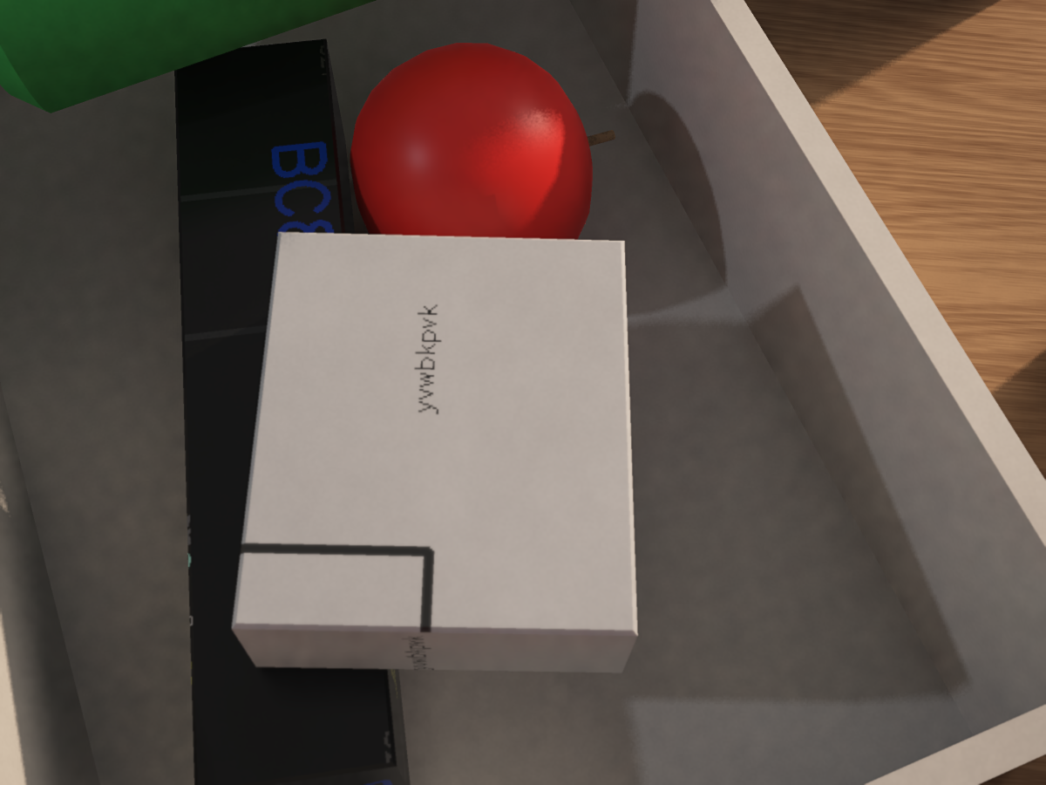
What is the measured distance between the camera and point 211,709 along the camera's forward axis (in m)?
0.24

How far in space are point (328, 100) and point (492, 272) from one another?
0.08 meters

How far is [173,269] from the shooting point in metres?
0.33

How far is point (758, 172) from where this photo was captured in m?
0.29

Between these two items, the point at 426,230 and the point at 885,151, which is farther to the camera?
the point at 885,151

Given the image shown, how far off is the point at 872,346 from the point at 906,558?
5.3 centimetres

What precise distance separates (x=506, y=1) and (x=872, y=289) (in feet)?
0.57

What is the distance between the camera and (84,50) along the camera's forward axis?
0.27 m

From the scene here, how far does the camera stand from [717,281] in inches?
13.06

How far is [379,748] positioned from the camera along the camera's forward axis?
0.23 m

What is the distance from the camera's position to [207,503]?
0.26m

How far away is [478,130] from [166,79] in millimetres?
129

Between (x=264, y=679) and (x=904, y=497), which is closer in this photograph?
(x=264, y=679)

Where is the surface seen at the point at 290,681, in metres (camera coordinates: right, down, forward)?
(-0.045, 0.056, 0.240)

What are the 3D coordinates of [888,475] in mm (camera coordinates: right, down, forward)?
(82, 19, 276)

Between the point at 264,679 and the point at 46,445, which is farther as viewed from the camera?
the point at 46,445

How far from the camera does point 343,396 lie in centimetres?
23.6
